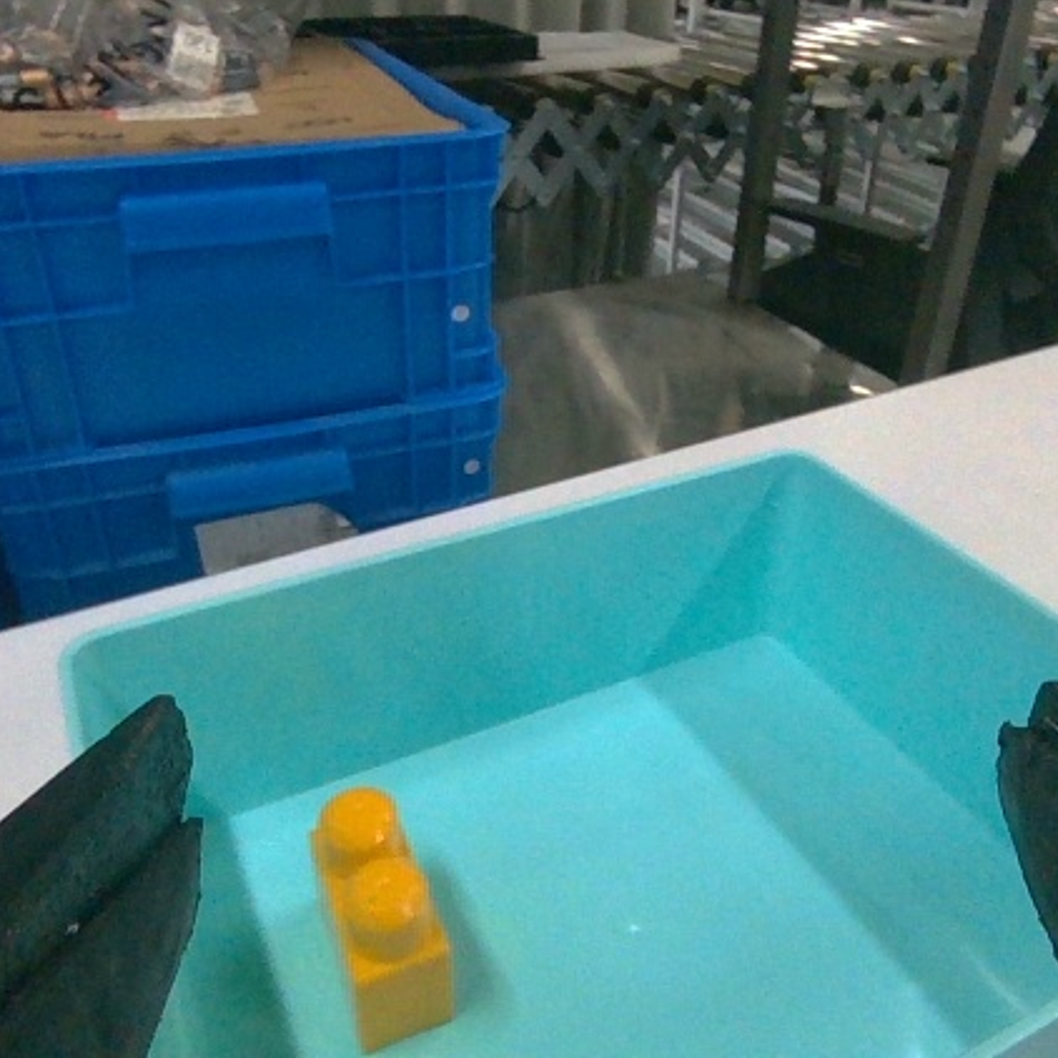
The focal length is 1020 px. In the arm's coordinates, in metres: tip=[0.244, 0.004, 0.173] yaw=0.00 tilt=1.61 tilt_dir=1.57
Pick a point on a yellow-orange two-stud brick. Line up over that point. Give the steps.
Yellow-orange two-stud brick: at (384, 946)
Going straight down, the gripper lands: below the image
Error right in the image ~ -0.049 m
Error up in the image ~ 0.121 m
Image right, in the arm's axes = (cos(yaw), sin(yaw)) = (cos(0.00), sin(0.00)) = (1.000, 0.000)
Image up, in the arm's axes = (-sin(yaw), cos(yaw)) = (0.000, 1.000)
Move = error right * image right + error up * image up = -0.049 * (1.000, 0.000) + 0.121 * (0.000, 1.000) = (-0.049, 0.121) m
Target = tip + move = (0.244, 0.004) + (-0.049, 0.121) = (0.195, 0.125) m
Length of the move = sqrt((-0.049)**2 + 0.121**2) = 0.131 m
Lined up to begin with (within 0.02 m)? 0.131 >= 0.02, so no
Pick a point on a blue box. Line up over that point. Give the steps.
Blue box: at (522, 582)
Going straight down, the gripper lands: below the image
Error right in the image ~ -0.007 m
Error up in the image ~ 0.270 m
Image right, in the arm's axes = (cos(yaw), sin(yaw)) = (cos(0.00), sin(0.00)) = (1.000, 0.000)
Image up, in the arm's axes = (-sin(yaw), cos(yaw)) = (0.000, 1.000)
Move = error right * image right + error up * image up = -0.007 * (1.000, 0.000) + 0.270 * (0.000, 1.000) = (-0.007, 0.270) m
Target = tip + move = (0.244, 0.004) + (-0.007, 0.270) = (0.237, 0.274) m
Length of the move = sqrt((-0.007)**2 + 0.270**2) = 0.270 m
Lined up to begin with (within 0.02 m)? 0.270 >= 0.02, so no
